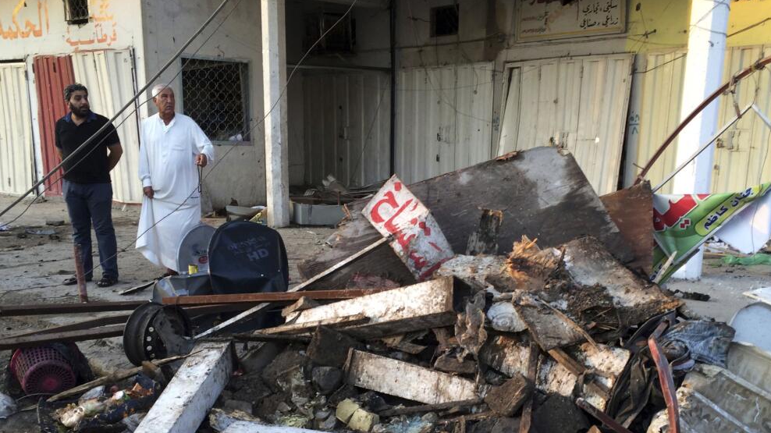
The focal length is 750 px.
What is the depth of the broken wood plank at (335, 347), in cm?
444.5
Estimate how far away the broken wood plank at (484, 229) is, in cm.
524.6
